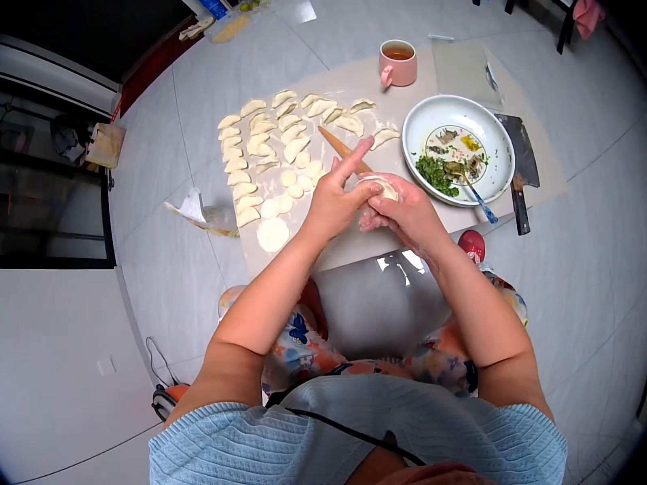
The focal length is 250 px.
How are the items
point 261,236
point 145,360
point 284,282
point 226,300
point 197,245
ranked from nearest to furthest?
point 284,282 < point 226,300 < point 261,236 < point 197,245 < point 145,360

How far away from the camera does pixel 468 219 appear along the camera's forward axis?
1.468 ft

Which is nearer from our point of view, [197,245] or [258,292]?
[258,292]

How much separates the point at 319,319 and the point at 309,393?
52.4 cm

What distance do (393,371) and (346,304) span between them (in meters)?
0.423

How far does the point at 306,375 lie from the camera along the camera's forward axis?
44.0 centimetres

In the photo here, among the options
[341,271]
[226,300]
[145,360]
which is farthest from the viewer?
[145,360]

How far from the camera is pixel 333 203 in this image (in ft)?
1.002

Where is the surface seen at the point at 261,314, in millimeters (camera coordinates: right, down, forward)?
(-83, 97, 319)

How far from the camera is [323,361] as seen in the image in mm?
481

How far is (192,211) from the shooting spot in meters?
0.688

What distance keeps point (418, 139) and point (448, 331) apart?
15.28 inches

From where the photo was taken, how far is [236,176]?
1.874 feet

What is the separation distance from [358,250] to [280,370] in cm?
27.8

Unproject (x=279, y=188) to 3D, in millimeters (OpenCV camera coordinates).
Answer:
(-98, -121, 550)

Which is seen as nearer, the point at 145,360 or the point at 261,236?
the point at 261,236

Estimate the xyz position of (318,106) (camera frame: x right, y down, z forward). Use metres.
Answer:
(-0.009, -0.319, 0.528)

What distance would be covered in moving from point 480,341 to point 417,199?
0.715ft

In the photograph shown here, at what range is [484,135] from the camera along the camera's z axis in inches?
17.22

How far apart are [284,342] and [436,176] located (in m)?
0.428

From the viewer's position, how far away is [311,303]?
80.5 cm

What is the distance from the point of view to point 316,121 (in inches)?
21.17
